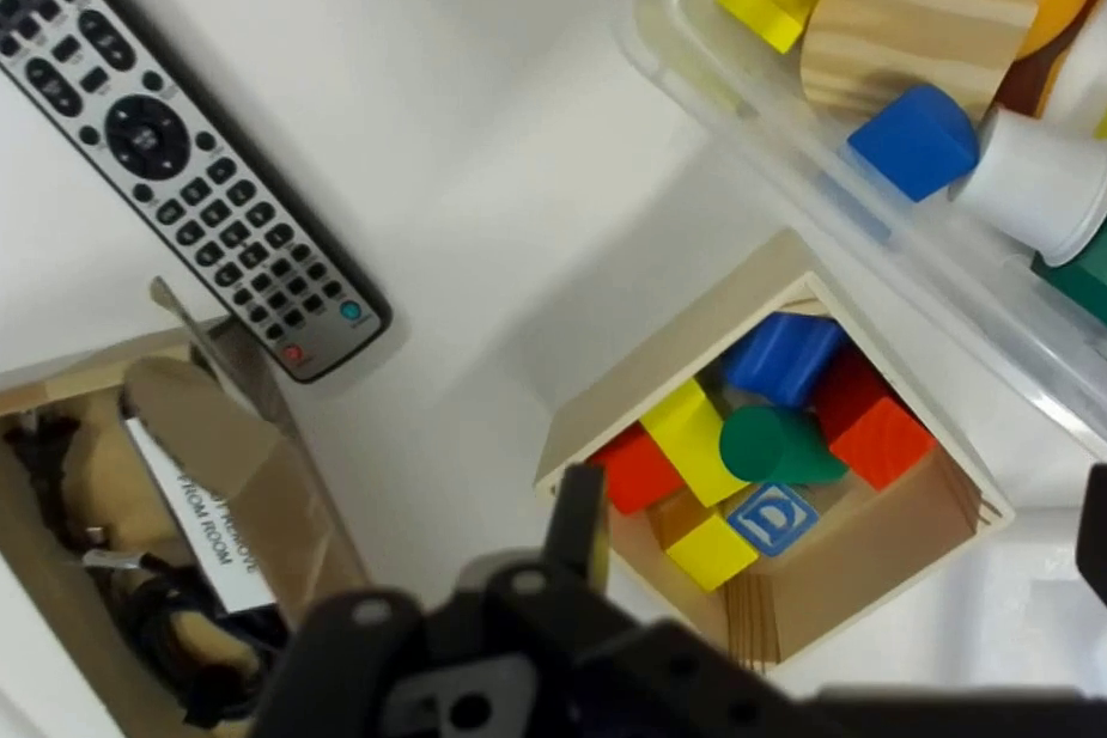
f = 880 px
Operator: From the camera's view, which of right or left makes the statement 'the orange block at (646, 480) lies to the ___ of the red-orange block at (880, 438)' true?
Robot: left
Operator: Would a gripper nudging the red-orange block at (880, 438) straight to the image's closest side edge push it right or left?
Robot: right
